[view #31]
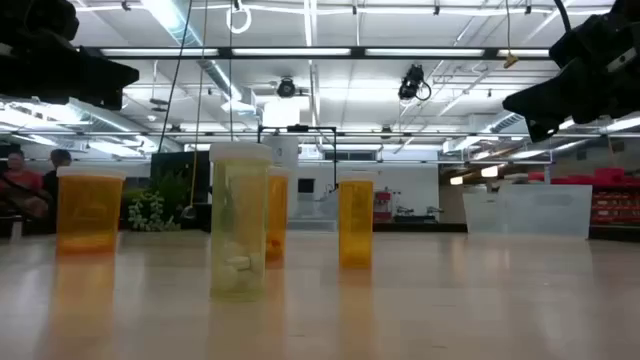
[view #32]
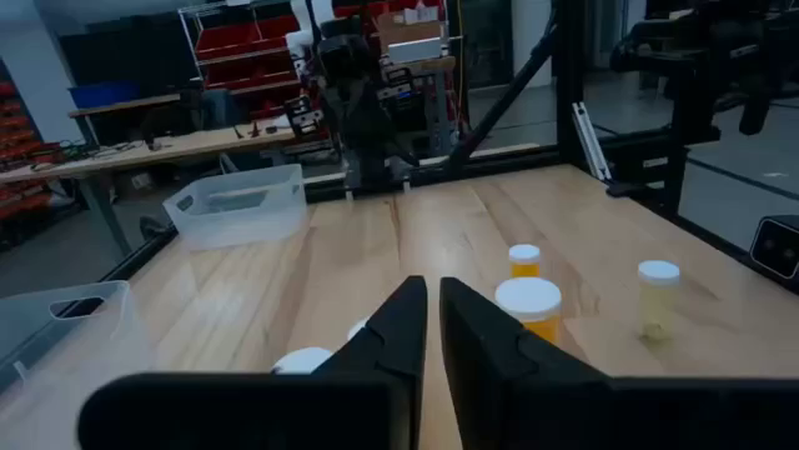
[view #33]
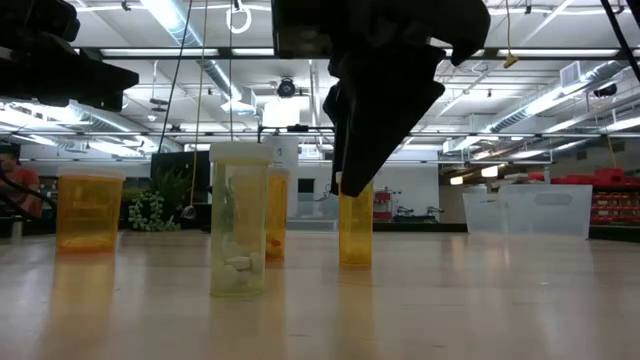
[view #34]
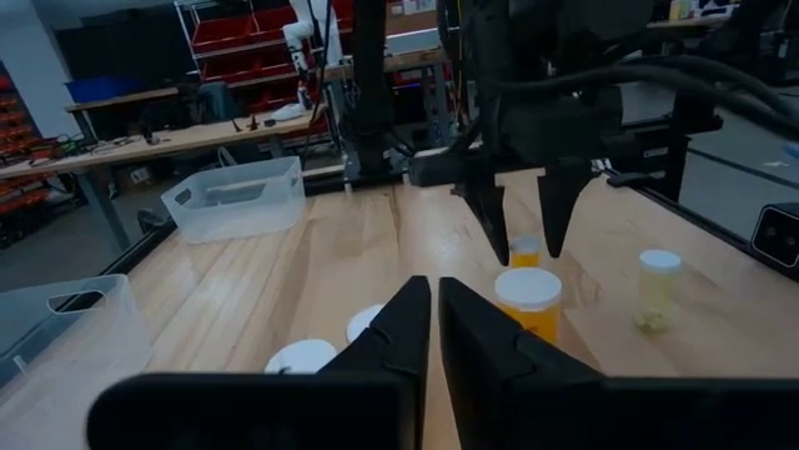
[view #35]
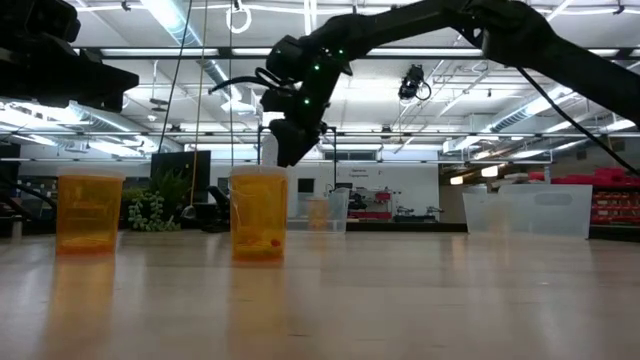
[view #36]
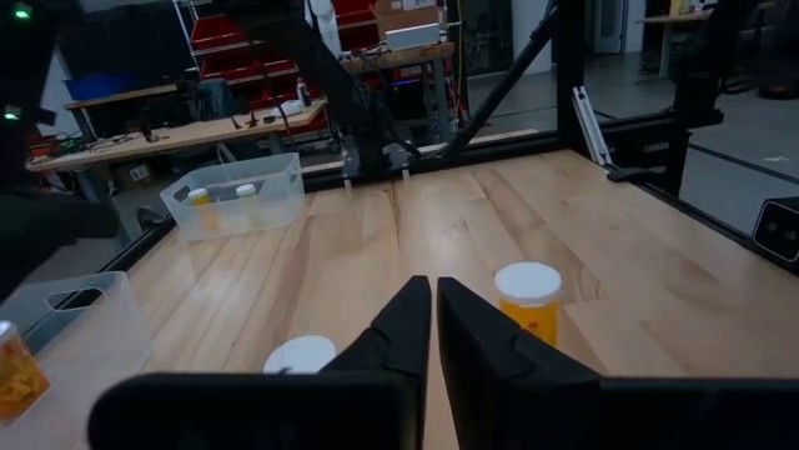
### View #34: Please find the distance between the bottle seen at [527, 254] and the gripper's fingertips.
0.258 m

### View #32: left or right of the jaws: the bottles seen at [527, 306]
right

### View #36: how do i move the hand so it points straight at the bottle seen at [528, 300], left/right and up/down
0.074 m to the right / 0.083 m down

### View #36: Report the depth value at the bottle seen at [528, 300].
0.273 m

